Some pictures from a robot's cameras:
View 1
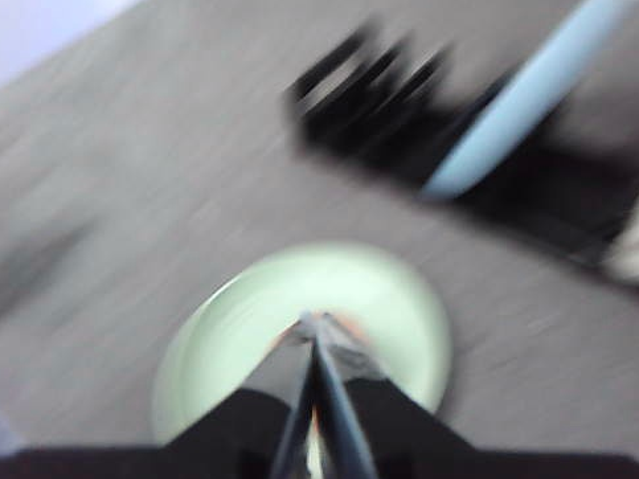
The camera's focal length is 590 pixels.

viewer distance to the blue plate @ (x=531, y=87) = 37.8 centimetres
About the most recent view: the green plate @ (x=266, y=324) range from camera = 48.9 centimetres
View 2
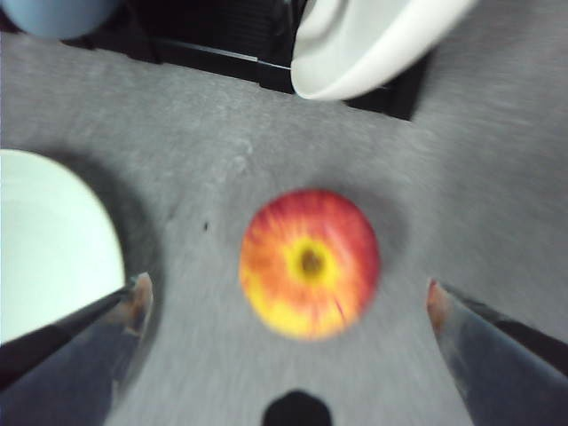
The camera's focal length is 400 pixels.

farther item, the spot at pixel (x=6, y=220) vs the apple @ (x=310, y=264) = The spot at pixel (x=6, y=220)
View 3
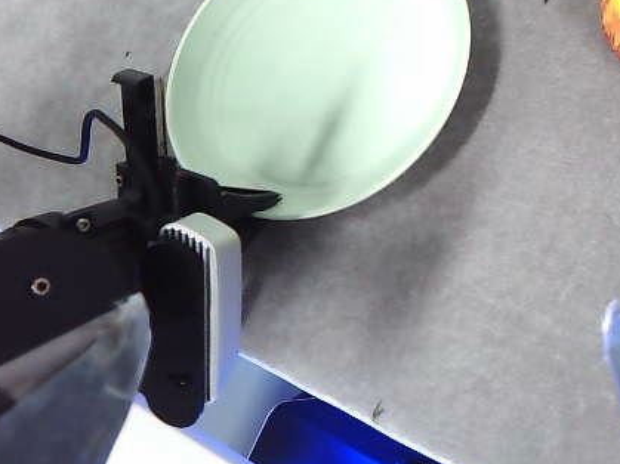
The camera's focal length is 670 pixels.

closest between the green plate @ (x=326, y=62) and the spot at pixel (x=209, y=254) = The spot at pixel (x=209, y=254)
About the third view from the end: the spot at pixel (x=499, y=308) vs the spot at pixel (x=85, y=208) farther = The spot at pixel (x=85, y=208)
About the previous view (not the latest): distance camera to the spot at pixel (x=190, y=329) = 24.1 centimetres
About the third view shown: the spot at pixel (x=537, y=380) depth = 32.0 centimetres
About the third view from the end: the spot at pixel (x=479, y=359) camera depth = 44.1 centimetres
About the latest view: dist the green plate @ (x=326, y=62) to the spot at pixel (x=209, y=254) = 20.8 centimetres
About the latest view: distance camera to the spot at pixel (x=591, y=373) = 31.0 centimetres
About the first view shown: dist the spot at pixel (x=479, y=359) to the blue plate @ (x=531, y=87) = 19.5 centimetres
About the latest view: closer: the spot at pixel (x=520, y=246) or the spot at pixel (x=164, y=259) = The spot at pixel (x=164, y=259)
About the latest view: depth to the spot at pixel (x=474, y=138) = 36.6 centimetres
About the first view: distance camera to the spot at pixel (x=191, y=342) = 49.2 centimetres
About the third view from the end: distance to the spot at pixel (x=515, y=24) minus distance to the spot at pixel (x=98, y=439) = 26.3 centimetres
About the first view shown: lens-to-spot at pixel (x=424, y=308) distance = 44.9 centimetres
